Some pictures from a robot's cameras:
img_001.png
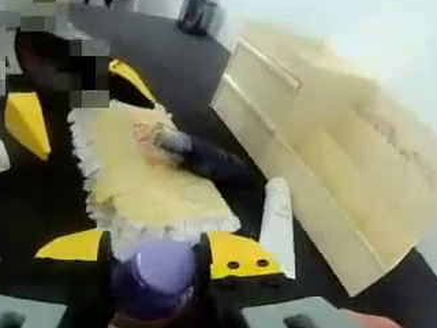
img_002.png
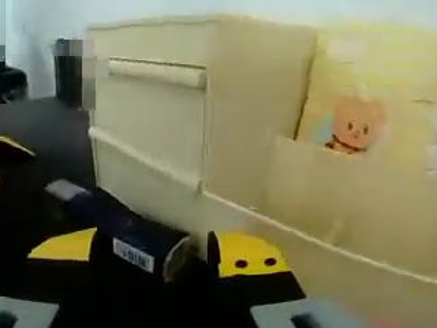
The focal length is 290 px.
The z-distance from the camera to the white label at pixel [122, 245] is 0.16 meters.
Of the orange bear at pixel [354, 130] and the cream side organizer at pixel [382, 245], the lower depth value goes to the cream side organizer.
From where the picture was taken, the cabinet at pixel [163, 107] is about 0.16 meters away.
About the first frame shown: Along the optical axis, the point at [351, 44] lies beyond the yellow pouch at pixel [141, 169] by 0.19 meters.
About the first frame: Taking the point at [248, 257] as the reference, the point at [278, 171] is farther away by 0.25 meters.
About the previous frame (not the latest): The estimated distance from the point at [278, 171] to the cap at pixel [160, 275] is 0.26 meters.
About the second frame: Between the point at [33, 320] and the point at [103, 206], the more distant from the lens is the point at [103, 206].
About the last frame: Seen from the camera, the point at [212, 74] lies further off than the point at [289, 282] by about 0.06 meters.
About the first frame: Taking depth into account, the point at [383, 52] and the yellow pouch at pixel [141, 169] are 0.42 meters apart.
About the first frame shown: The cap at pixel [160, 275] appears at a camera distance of 0.11 meters.
